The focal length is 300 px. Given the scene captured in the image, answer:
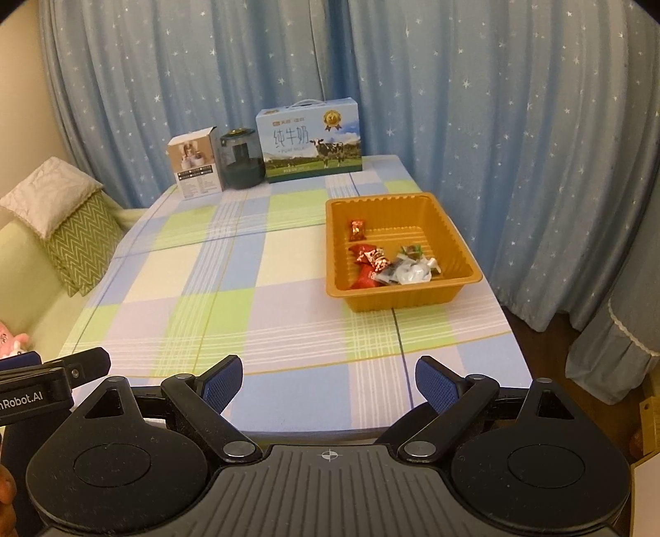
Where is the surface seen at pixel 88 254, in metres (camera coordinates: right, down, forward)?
(-1.095, -0.146, 1.099)

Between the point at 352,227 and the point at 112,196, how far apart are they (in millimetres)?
1538

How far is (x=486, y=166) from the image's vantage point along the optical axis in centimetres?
90.1

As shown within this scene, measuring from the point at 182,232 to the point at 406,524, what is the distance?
2.536ft

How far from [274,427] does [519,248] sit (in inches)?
48.27

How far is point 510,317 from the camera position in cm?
131.0

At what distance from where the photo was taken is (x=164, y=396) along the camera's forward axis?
79mm

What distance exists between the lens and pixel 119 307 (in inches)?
20.33

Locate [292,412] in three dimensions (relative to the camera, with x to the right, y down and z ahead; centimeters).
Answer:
(-4.3, 15.0, 34.7)

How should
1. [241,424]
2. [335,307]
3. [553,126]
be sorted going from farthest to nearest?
[553,126], [335,307], [241,424]

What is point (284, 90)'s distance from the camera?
943 millimetres

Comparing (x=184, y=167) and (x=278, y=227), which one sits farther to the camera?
(x=184, y=167)

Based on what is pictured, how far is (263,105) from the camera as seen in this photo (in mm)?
972

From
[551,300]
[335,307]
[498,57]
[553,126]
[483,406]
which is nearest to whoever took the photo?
[483,406]

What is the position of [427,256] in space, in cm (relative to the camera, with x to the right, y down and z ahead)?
(17.6, -5.3, 53.0)

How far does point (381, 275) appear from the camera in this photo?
462 millimetres

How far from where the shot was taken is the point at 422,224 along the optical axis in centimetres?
59.1

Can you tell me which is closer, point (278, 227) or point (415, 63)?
point (278, 227)

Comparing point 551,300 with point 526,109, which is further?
point 551,300

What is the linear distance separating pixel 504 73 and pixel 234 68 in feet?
2.970

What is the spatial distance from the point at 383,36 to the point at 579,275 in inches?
49.00

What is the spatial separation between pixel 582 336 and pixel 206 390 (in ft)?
4.873

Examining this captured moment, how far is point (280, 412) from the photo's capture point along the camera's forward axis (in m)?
0.349
